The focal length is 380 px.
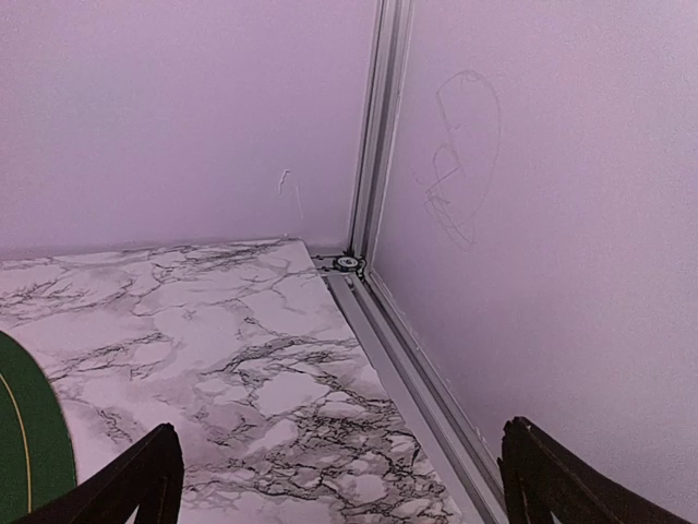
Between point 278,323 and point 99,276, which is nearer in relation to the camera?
point 278,323

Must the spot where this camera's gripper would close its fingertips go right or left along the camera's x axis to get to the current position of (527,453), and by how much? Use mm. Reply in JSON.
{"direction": "right", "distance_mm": 47}

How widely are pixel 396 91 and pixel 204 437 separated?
41.0cm

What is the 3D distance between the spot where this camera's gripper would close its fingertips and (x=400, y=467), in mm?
162

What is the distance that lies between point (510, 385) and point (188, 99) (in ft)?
1.431

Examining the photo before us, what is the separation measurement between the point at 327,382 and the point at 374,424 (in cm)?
5.4

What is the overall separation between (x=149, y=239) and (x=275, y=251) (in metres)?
0.168

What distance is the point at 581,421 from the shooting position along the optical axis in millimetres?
198

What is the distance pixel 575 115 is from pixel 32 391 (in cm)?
44.7

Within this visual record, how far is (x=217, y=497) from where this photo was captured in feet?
0.622

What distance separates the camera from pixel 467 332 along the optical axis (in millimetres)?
327

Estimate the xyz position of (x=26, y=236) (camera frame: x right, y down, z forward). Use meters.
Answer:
(-0.419, -0.030, 0.380)

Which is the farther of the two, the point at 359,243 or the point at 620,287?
the point at 359,243

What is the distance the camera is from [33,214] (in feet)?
1.221

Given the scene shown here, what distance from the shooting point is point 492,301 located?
294mm

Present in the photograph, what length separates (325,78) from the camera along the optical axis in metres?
0.420

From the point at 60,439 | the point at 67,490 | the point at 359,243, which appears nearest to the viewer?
the point at 67,490

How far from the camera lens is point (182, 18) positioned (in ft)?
1.087

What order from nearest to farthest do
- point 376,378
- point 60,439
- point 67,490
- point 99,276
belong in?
point 67,490, point 60,439, point 376,378, point 99,276

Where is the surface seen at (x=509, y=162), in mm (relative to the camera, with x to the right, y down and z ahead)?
(130, -74, 262)

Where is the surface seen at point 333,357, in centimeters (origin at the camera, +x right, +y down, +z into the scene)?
(-0.6, 8.5, 31.7)

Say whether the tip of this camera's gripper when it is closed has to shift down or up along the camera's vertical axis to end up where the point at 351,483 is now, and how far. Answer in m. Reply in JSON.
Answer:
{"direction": "down", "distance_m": 0.091}

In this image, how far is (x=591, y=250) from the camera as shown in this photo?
196 millimetres

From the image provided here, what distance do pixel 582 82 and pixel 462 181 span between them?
5.95 inches

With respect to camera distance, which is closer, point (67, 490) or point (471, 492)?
point (67, 490)

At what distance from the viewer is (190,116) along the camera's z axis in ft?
1.287

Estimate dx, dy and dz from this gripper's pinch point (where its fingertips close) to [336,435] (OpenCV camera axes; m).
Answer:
(-0.004, 0.072, 0.151)
